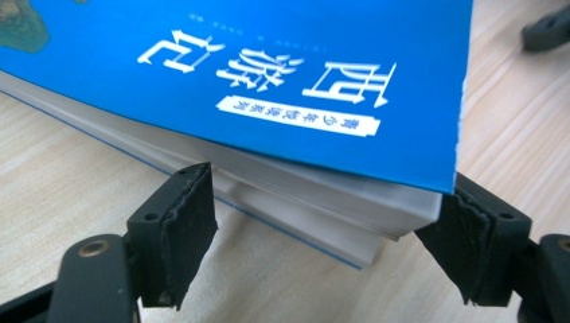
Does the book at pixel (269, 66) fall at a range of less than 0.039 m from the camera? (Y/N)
N
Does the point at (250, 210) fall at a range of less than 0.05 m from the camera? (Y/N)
N
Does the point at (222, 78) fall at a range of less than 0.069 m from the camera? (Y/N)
N
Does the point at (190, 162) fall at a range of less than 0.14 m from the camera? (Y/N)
Y
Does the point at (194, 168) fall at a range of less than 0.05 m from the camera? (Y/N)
N
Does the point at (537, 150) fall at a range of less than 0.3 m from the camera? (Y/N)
Y
